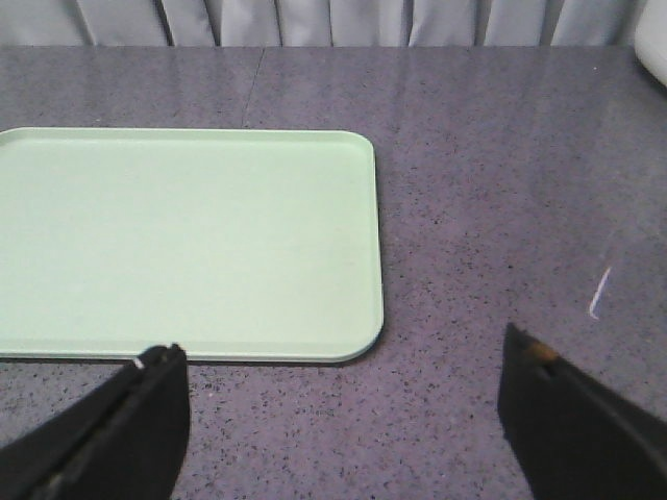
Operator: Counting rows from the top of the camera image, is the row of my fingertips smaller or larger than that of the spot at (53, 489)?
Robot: The row number is smaller for the fingertips.
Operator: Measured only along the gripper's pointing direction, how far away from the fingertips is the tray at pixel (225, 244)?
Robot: Roughly 277 millimetres.
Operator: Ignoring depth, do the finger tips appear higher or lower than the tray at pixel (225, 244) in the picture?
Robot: The finger tips are lower in the picture.
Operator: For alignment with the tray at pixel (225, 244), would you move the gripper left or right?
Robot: The answer is left.
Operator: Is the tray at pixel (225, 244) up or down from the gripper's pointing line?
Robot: Go down.
